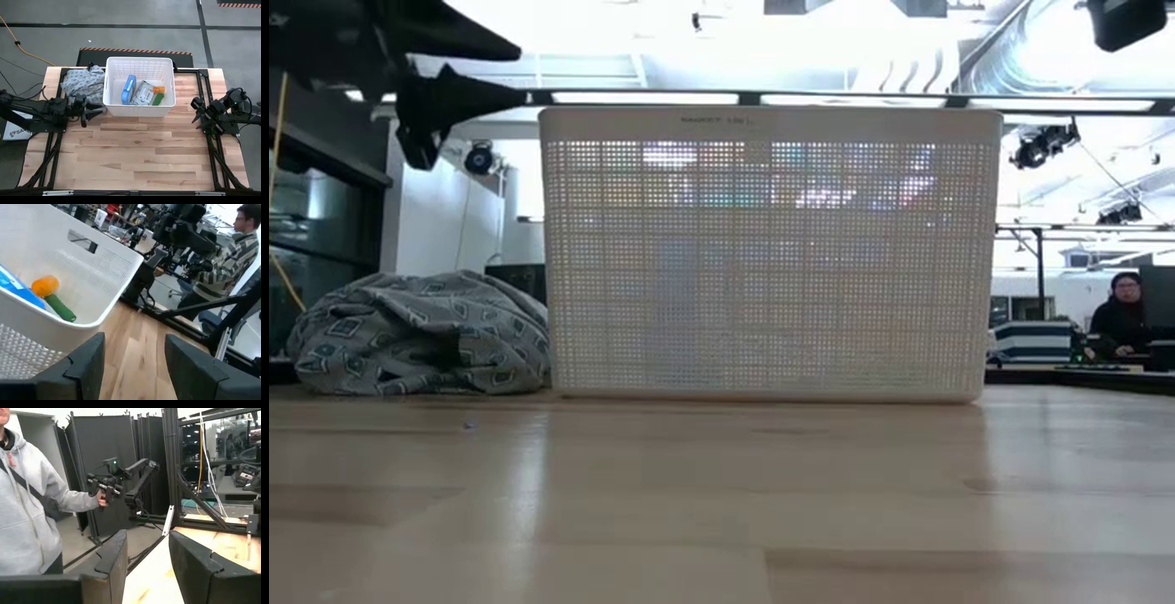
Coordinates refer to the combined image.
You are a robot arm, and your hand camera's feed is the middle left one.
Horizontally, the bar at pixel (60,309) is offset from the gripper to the left.
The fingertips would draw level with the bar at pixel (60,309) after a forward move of 0.331 metres.
